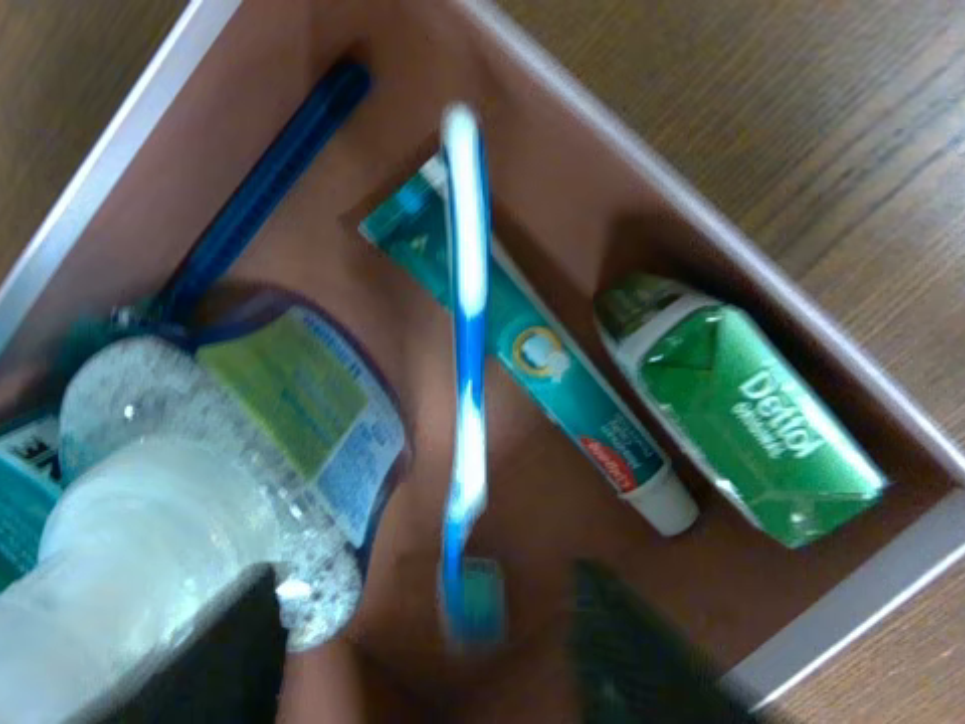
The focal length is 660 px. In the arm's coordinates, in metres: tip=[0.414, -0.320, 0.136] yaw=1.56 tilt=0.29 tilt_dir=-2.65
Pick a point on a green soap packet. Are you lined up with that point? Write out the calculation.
Green soap packet: at (779, 455)
Spot straight below the gripper: (482, 401)
Gap right in the image ≈ 0.066 m
Gap up in the image ≈ 0.008 m, after correcting for the viewing angle (in raw pixels, the point is below the landing spot)
Image right, in the arm's axes = (cos(yaw), sin(yaw)) = (cos(1.56), sin(1.56)) = (0.011, 1.000)
Image up, in the arm's axes = (-sin(yaw), cos(yaw)) = (-1.000, 0.011)
Move = gap right * image right + gap up * image up = 0.066 * (0.011, 1.000) + 0.008 * (-1.000, 0.011) = (-0.007, 0.066) m
New position = tip + move = (0.414, -0.320) + (-0.007, 0.066) = (0.407, -0.254) m
Length of the move = sqrt((-0.007)^2 + 0.066^2) = 0.066 m
Lined up (within 0.02 m)? 0.066 >= 0.02, so no
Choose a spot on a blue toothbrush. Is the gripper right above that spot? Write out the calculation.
Blue toothbrush: at (469, 574)
Spot straight below the gripper: (482, 401)
Gap right in the image ≈ -0.004 m
Gap up in the image ≈ -0.076 m
Image right, in the arm's axes = (cos(yaw), sin(yaw)) = (cos(1.56), sin(1.56)) = (0.011, 1.000)
Image up, in the arm's axes = (-sin(yaw), cos(yaw)) = (-1.000, 0.011)
Move = gap right * image right + gap up * image up = -0.004 * (0.011, 1.000) + (-0.076) * (-1.000, 0.011) = (0.076, -0.005) m
New position = tip + move = (0.414, -0.320) + (0.076, -0.005) = (0.490, -0.325) m
Length of the move = sqrt(0.076^2 + (-0.005)^2) = 0.076 m
Lined up (within 0.02 m)? 0.076 >= 0.02, so no
